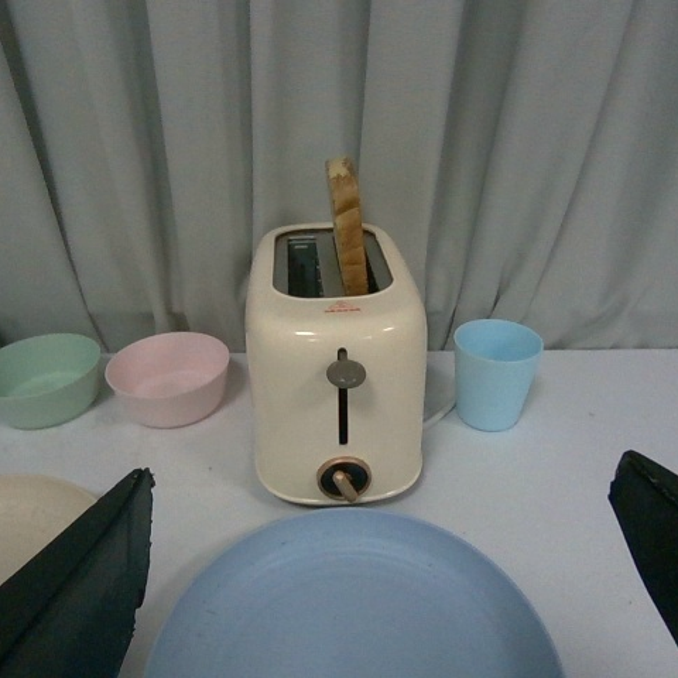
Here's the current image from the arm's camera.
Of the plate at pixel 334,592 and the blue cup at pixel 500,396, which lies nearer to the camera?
the plate

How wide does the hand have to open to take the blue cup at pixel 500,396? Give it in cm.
6.4 cm

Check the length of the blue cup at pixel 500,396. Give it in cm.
9.8 cm

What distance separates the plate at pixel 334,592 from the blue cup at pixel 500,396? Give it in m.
0.215 m

